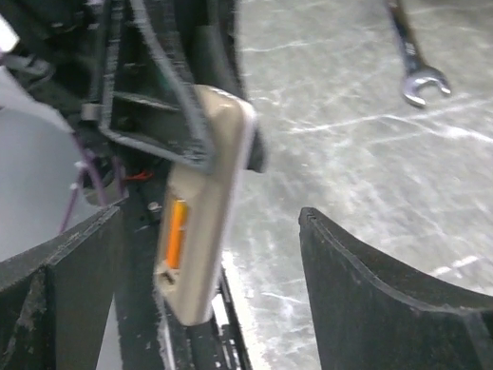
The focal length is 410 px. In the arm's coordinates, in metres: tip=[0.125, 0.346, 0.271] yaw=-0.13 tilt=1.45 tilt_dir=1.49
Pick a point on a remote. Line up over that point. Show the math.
Remote: pixel (209, 193)
Going straight down, the gripper lands at: (330, 335)
Gap right in the picture ≈ -0.019 m
Gap up in the picture ≈ 0.034 m
Picture right, in the arm's axes = (cos(yaw), sin(yaw)) = (cos(-0.13), sin(-0.13)) = (0.992, -0.130)
Picture up, in the arm's axes = (-sin(yaw), cos(yaw)) = (0.130, 0.992)
Move = gap right × picture right + gap up × picture up = -0.019 × (0.992, -0.130) + 0.034 × (0.130, 0.992) = (-0.014, 0.036) m
New position = tip + move = (0.125, 0.346) + (-0.014, 0.036) = (0.111, 0.382) m
Distance to move = √((-0.014)² + 0.036²) = 0.039 m
Lined up to begin with (within 0.02 m)? 0.039 ≥ 0.02, so no
